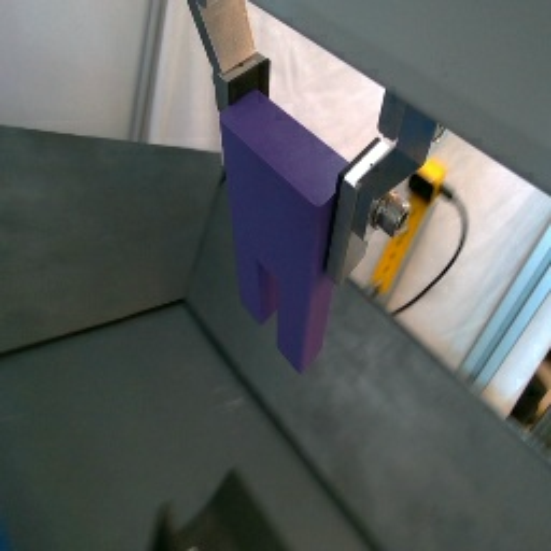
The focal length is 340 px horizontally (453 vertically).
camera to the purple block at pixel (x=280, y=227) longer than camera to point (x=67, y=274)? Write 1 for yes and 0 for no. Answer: 0
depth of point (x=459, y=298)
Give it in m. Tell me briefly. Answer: The picture puts point (x=459, y=298) at a depth of 0.539 m.
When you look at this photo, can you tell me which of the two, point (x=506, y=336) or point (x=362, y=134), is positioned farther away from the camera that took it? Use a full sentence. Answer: Checking point (x=506, y=336) against point (x=362, y=134), the farther from the camera turns out to be point (x=362, y=134).
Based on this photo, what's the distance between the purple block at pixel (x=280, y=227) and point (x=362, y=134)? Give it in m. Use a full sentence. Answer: The distance separating the purple block at pixel (x=280, y=227) and point (x=362, y=134) is roughly 0.528 m.
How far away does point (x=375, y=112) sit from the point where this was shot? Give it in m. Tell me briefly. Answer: The distance between the lens and point (x=375, y=112) is 0.584 m.
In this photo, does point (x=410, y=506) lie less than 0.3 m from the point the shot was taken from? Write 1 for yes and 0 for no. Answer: 0
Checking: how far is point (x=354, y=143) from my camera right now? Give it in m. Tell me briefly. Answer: Point (x=354, y=143) is at a depth of 0.605 m.
